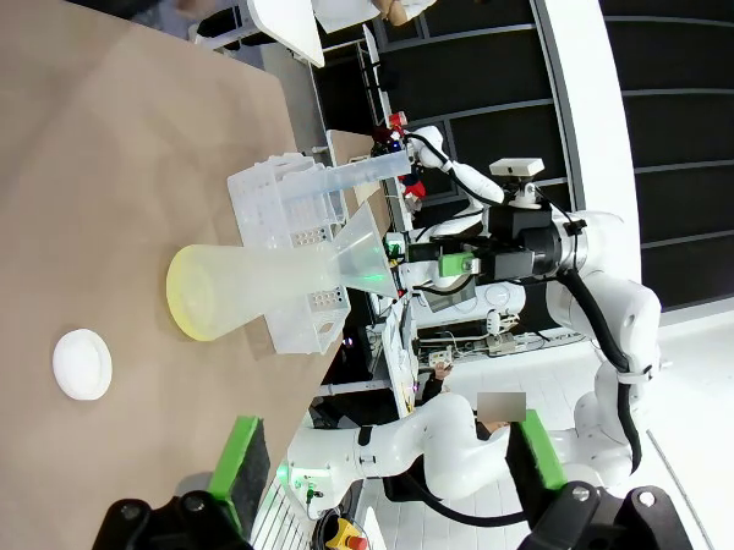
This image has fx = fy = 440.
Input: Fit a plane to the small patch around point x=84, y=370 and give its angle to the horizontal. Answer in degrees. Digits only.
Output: 4
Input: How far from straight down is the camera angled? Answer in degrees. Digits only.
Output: 79
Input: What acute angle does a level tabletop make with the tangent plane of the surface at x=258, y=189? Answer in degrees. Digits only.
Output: 86
